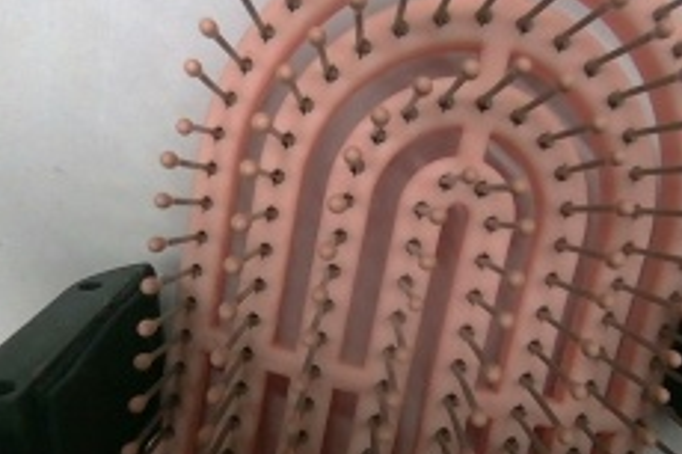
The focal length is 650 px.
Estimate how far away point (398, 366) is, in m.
0.080
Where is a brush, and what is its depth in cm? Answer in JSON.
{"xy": [455, 200], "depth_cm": 7.8}
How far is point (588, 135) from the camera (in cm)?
7.7
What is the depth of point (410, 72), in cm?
7.7
